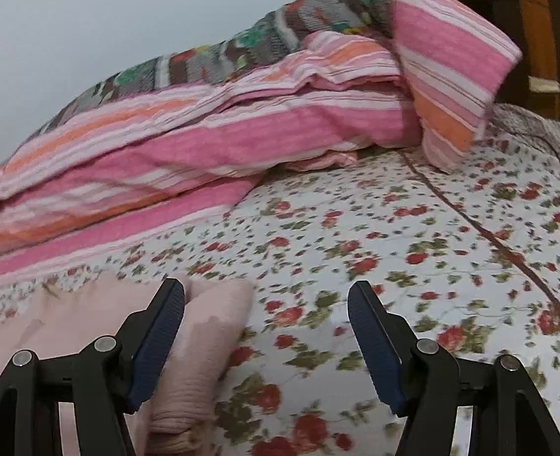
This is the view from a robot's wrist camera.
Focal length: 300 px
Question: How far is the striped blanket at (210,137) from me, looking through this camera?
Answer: approximately 43.8 centimetres

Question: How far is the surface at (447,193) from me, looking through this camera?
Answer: approximately 33.4 centimetres

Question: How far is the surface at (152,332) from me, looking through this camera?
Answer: approximately 8.2 centimetres

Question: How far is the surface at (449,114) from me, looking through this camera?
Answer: approximately 33.4 centimetres

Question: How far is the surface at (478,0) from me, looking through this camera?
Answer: approximately 35.2 centimetres

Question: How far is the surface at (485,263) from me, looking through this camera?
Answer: approximately 19.9 centimetres

